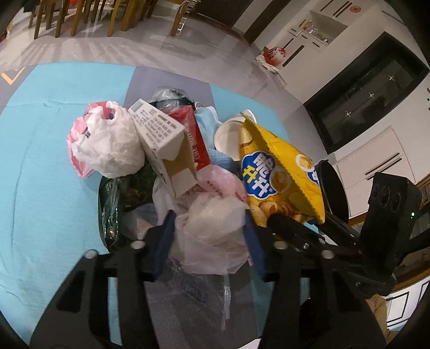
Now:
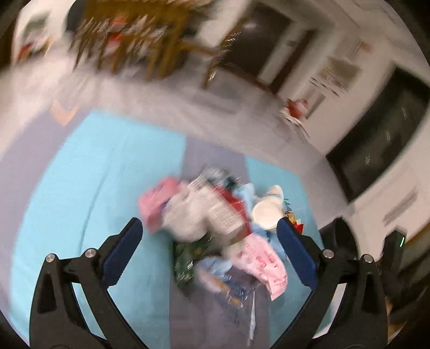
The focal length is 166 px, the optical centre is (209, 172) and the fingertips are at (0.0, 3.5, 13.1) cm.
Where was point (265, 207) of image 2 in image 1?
[231, 131]
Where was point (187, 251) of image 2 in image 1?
[113, 192]
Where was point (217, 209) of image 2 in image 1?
[150, 123]
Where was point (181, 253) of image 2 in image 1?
[108, 196]
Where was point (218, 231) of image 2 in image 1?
[151, 150]
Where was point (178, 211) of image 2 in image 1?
[98, 133]
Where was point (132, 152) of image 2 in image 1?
[73, 89]
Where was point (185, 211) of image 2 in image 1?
[106, 132]
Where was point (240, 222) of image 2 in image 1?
[178, 131]
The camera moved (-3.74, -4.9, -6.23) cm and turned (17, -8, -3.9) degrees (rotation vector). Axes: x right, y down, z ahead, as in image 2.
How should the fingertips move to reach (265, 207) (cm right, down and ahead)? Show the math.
In image 1: (231, 131)
Lens distortion: too large to triangulate
Depth by eye ≈ 28.6 cm
Right of the camera ≈ 10.4 cm
Down from the camera ≈ 6.5 cm
From the fingertips = (right, down, depth) - fingertips = (10.4, 6.5, 28.6) - (0.0, 3.5, 13.1) = (10.4, 3.0, 15.5) cm
If I closed now, would that point be between the fingertips? no
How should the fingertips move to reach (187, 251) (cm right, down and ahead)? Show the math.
In image 1: (113, 192)
Lens distortion: too large to triangulate
Depth by eye ≈ 20.4 cm
Right of the camera ≈ -2.8 cm
Down from the camera ≈ 10.7 cm
From the fingertips = (right, down, depth) - fingertips = (-2.8, 10.7, 20.4) - (0.0, 3.5, 13.1) = (-2.8, 7.2, 7.3) cm
If I closed now, would that point be between the fingertips? no
